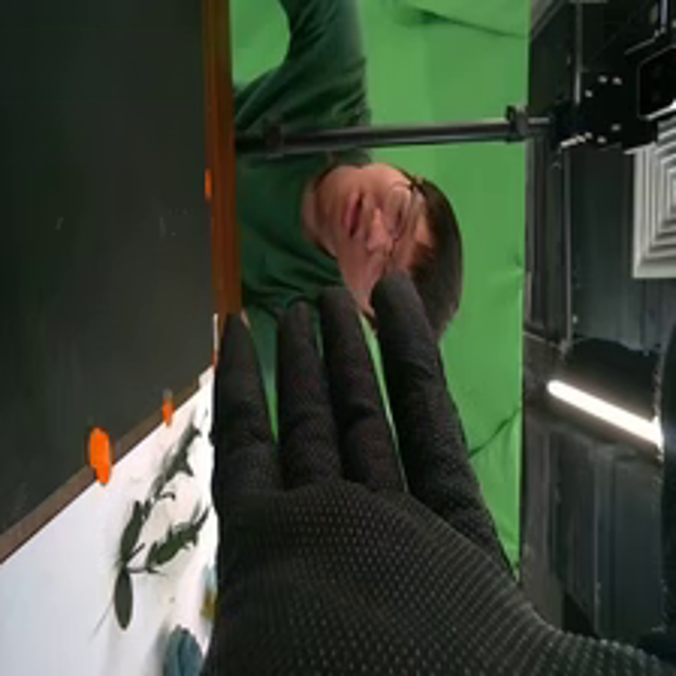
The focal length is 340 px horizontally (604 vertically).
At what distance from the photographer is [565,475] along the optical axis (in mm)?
3002

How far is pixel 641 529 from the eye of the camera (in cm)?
228.7

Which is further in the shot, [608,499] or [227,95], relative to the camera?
[608,499]

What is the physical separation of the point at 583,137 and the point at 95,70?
0.599 m

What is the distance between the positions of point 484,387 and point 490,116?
0.720 metres

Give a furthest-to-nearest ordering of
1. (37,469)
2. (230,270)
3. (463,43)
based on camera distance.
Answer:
(463,43)
(230,270)
(37,469)

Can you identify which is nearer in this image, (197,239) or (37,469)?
(37,469)

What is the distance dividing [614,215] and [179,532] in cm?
285.6

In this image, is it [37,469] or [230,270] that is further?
[230,270]

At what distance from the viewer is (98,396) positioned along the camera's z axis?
0.196 meters

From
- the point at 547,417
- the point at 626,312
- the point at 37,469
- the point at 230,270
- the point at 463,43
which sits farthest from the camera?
the point at 547,417

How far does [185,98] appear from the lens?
0.337 metres

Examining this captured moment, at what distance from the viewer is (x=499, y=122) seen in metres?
0.517

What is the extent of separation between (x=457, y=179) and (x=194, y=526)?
147.6 cm

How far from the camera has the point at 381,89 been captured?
1371 mm

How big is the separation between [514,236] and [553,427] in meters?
2.045

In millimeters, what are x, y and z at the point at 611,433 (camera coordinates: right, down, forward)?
(1999, 406, 2505)

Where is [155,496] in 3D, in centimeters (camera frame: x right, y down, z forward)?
(-14.2, 6.9, 25.8)

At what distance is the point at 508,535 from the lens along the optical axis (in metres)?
1.827

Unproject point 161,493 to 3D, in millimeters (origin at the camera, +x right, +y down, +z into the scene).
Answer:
(-142, 70, 267)

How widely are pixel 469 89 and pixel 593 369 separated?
206.3 centimetres

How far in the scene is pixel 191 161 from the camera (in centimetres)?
34.7

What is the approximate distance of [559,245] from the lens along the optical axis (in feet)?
9.367
